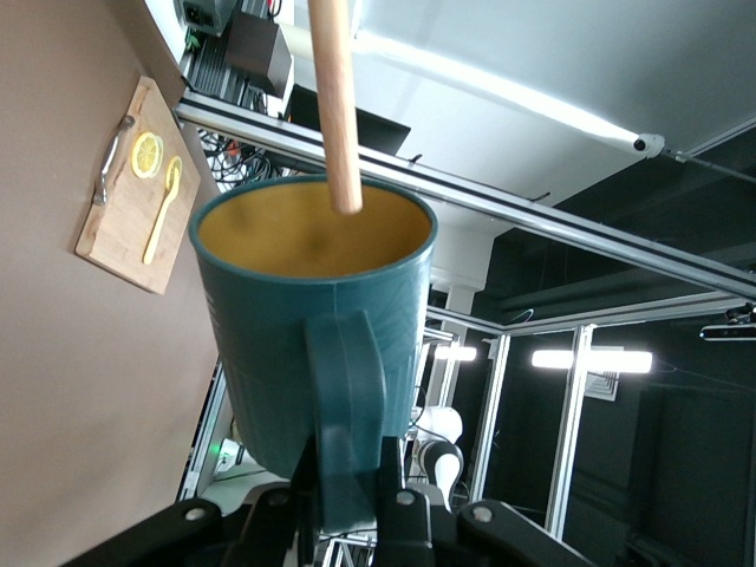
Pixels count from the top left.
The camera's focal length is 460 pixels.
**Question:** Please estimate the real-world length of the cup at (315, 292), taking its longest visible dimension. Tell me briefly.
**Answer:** Probably 10.8 cm.

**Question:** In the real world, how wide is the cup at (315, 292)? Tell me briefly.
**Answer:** The cup at (315, 292): about 6.2 cm.

